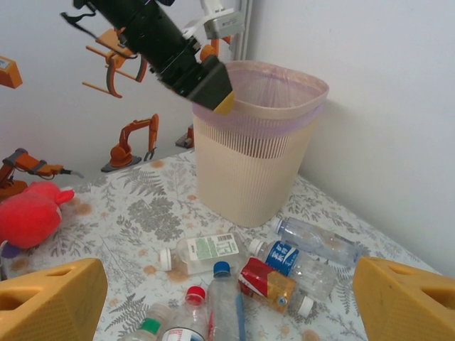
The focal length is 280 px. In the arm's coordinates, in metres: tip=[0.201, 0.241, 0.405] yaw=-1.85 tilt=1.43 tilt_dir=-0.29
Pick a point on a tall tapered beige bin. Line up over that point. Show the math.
Tall tapered beige bin: at (256, 170)
Spot straight below the gripper: below the picture
Error right in the picture ≈ 0.073 m
Error up in the picture ≈ 0.381 m
Picture right, in the arm's axes = (cos(yaw), sin(yaw)) = (cos(-1.85), sin(-1.85)) = (-0.276, -0.961)
Picture up, in the arm's axes = (-sin(yaw), cos(yaw)) = (0.961, -0.276)
Move = error right * picture right + error up * picture up = 0.073 * (-0.276, -0.961) + 0.381 * (0.961, -0.276) = (0.346, -0.175) m
Goal = tip + move = (0.201, 0.241) + (0.346, -0.175) = (0.547, 0.066) m
Distance to move = sqrt(0.346^2 + (-0.175)^2) = 0.388 m
Lined up already (within 0.02 m)? 0.388 >= 0.02, so no
